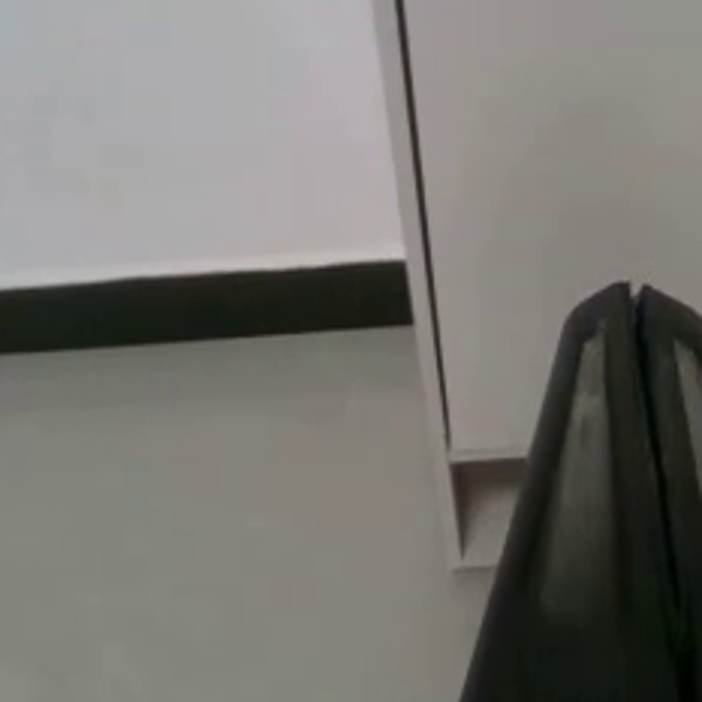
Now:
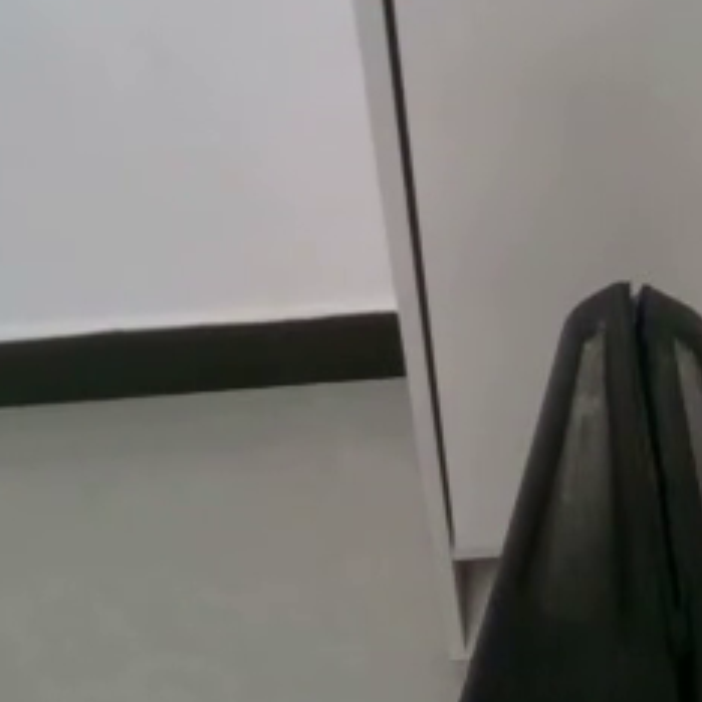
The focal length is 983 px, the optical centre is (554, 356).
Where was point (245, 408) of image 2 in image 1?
[258, 354]
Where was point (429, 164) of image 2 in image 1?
[438, 60]
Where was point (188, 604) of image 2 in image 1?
[207, 526]
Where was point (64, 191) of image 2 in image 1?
[97, 142]
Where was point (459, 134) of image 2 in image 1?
[463, 32]
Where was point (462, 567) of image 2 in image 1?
[458, 472]
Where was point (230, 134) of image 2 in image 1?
[250, 88]
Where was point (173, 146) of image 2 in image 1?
[197, 99]
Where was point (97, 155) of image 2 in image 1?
[129, 108]
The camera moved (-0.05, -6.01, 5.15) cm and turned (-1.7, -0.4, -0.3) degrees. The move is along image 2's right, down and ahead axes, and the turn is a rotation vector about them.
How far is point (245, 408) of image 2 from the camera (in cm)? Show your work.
Same point in image 1: (258, 354)
Lens distortion: small
With the camera's turn undone = (258, 354) rotated by (1.7, 0.4, 0.3) degrees = (265, 323)
Parallax in y = 323 − 408 = -85 px
Pixels from centre = 323 − 356 = -33 px
Depth = (focal length × move down − pixels from centre × move ahead) / parallax = (983 × (-6.01) − (-33) × 5.15) / (-85) = (-5907.83 − (-169.95)) / (-85) = -5737.88 / (-85) = 67.5 cm
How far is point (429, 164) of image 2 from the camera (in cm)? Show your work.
Same point in image 1: (438, 60)
Lens distortion: small
With the camera's turn undone = (438, 60) rotated by (1.7, 0.4, 0.3) degrees = (446, 28)
Parallax in y = 28 − 164 = -136 px
Pixels from centre = 28 − 356 = -328 px
Depth = (focal length × move down − pixels from centre × move ahead) / parallax = (983 × (-6.01) − (-328) × 5.15) / (-136) = (-5907.83 − (-1689.2)) / (-136) = -4218.63 / (-136) = 31.0 cm
